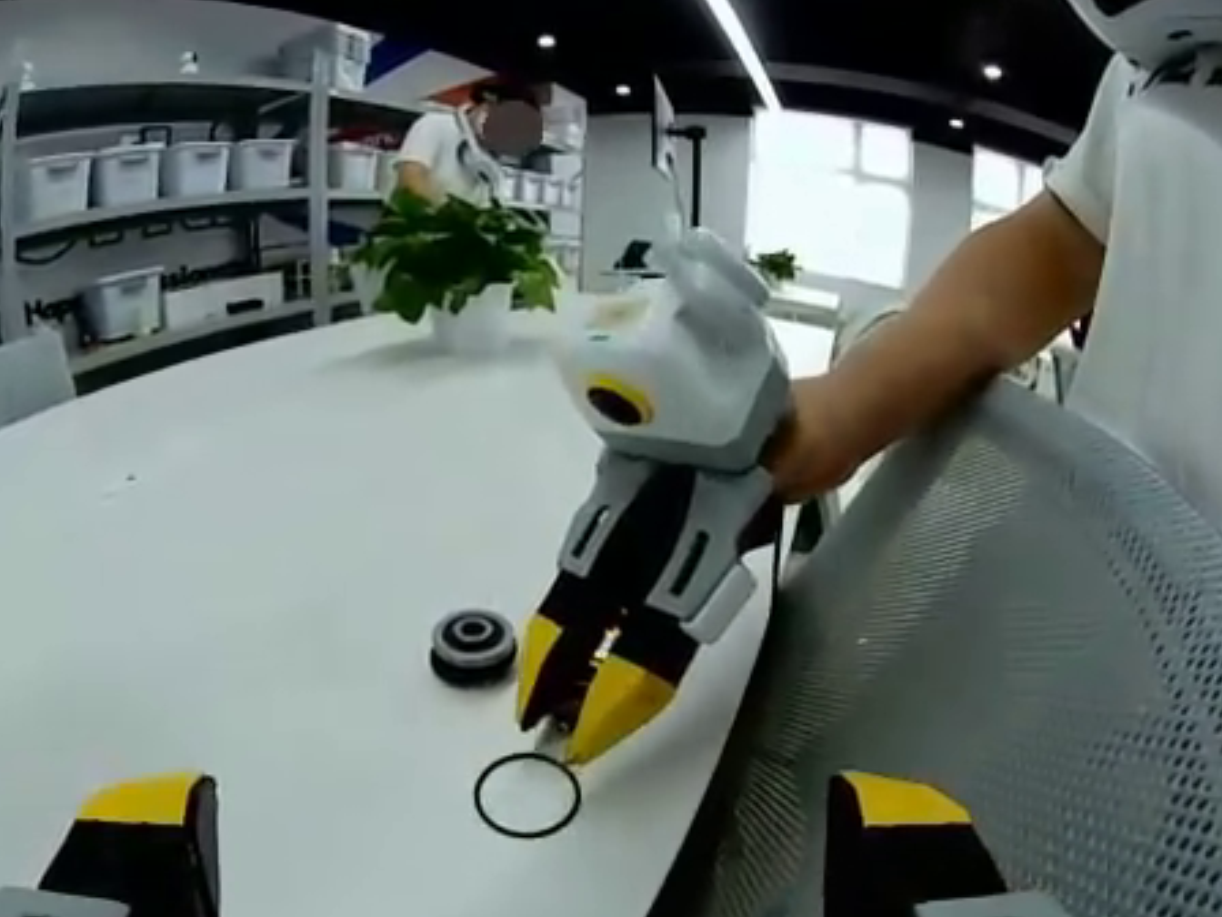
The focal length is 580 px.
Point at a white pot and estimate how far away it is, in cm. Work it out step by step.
Location: (481, 326)
Opposite edges: (432, 319), (511, 319)
Apparent size = 511 − 432 = 79 px
Actual size ≈ 13.9 cm
Depth = focal length × actual size ÷ apparent size = 580 × 13.9 ÷ 79 = 102.1 cm
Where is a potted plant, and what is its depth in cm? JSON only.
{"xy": [462, 263], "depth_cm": 87.9}
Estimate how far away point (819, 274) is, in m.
4.635
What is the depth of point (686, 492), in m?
0.240
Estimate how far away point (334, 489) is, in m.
0.479
